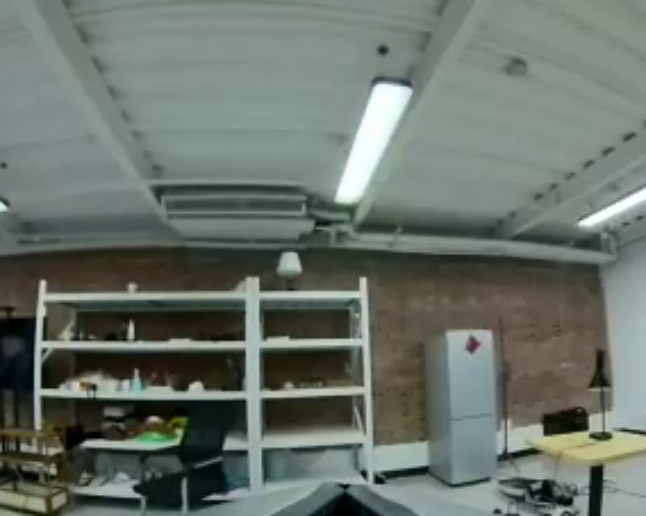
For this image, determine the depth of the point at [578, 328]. approx. 12.9 feet
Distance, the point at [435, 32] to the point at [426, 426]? approx. 11.3 feet
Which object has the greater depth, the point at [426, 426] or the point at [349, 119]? the point at [426, 426]
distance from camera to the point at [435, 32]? approx. 5.3 feet
